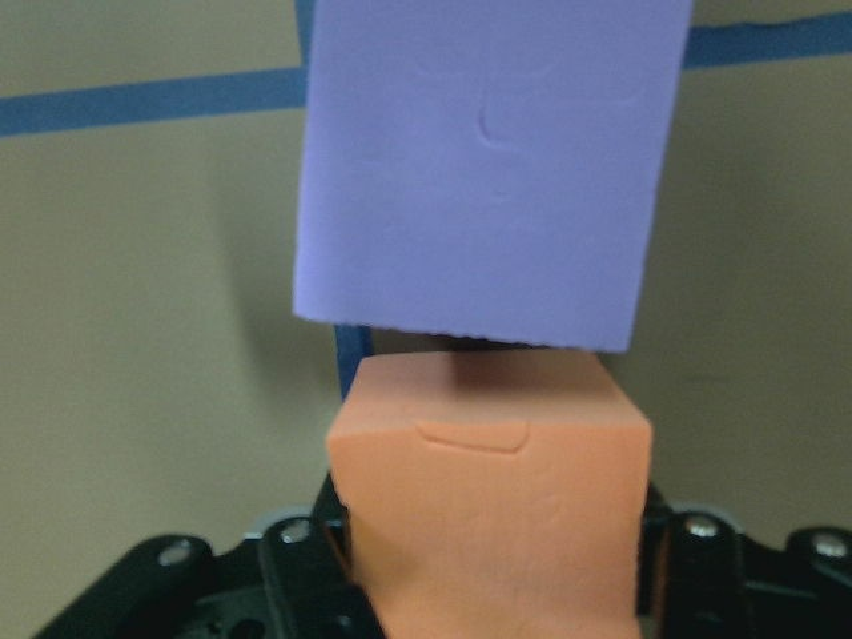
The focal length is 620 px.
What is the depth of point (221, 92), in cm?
16.1
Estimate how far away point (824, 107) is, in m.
0.155
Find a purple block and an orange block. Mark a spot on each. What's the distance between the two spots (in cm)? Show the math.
Purple block: pixel (486, 167), depth ≈ 10.0 cm
Orange block: pixel (489, 494), depth ≈ 11.5 cm
Difference across the image ≈ 5.7 cm
Depth difference = 11.5 − 10.0 = 1.5 cm
Straight-line distance = √(difference across the image² + depth difference²) = √(5.7² + 1.5²) = 5.9 cm
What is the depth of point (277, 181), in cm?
16.4
